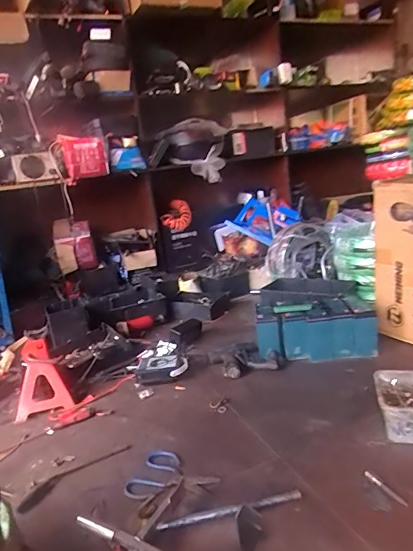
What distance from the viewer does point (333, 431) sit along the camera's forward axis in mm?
1029

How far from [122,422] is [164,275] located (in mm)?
1439

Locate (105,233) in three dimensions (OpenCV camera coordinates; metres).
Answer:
(-0.655, -0.271, 2.641)

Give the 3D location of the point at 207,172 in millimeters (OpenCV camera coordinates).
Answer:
(7, -696, 2734)

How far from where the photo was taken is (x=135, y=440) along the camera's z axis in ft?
3.673

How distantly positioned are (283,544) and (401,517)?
0.241 metres

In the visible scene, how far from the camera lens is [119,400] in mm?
1345

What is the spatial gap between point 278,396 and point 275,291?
82.4 centimetres

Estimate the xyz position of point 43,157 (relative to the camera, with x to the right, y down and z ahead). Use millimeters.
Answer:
(-929, -671, 2313)

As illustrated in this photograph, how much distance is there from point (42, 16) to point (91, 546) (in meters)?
2.616

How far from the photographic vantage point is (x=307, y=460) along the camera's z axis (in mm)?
962

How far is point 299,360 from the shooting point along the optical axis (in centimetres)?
140.0

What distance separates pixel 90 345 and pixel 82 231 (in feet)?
3.258

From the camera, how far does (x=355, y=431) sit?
1.003m

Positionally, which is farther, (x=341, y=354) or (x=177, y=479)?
(x=341, y=354)

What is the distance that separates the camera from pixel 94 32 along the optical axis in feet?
8.208

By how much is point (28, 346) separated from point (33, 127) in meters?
1.476

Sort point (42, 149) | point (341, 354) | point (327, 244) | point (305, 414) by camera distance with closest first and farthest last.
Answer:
point (305, 414), point (341, 354), point (327, 244), point (42, 149)

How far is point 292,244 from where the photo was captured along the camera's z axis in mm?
2091

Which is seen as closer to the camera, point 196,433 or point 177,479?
point 177,479

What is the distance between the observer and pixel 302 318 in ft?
4.625

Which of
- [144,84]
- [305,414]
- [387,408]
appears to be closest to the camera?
[387,408]

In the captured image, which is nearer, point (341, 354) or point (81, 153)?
point (341, 354)
